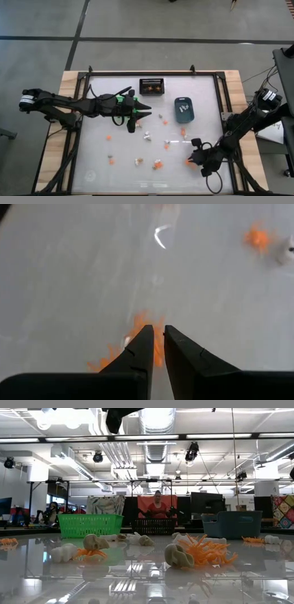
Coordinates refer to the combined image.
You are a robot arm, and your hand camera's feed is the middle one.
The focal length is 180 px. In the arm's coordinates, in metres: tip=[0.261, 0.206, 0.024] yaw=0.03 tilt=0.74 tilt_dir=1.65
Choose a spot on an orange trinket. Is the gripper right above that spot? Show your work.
Orange trinket: at (158, 344)
Where the gripper would land: (160, 344)
Offset right in the image ≈ -0.001 m
Offset up in the image ≈ -0.001 m
Image right, in the arm's axes = (cos(yaw), sin(yaw)) = (cos(0.03), sin(0.03)) = (1.000, 0.030)
Image up, in the arm's axes = (-sin(yaw), cos(yaw)) = (-0.030, 1.000)
Move = offset right × image right + offset up × image up = -0.001 × (1.000, 0.030) + (-0.001) × (-0.030, 1.000) = (-0.001, -0.001) m
New position = tip + move = (0.261, 0.206) + (-0.001, -0.001) = (0.260, 0.205) m
Length of the move = √((-0.001)² + (-0.001)²) = 0.001 m
Lined up (within 0.02 m)? 0.001 < 0.02, so yes
